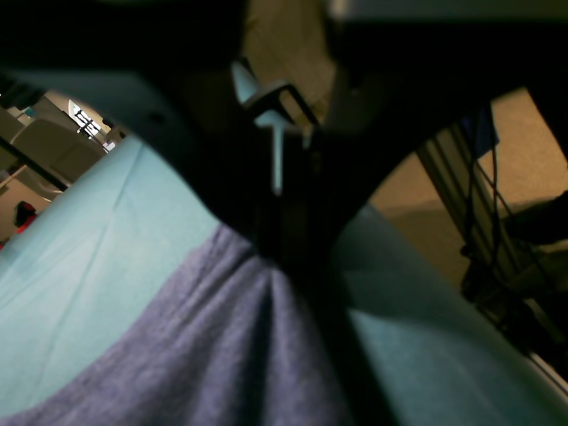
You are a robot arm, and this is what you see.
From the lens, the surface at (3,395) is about 0.177 m away.
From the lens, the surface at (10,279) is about 0.409 m away.
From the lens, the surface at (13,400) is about 0.166 m away.
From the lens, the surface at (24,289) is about 0.322 m away.
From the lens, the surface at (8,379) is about 0.188 m away.
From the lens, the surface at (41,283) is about 0.301 m away.
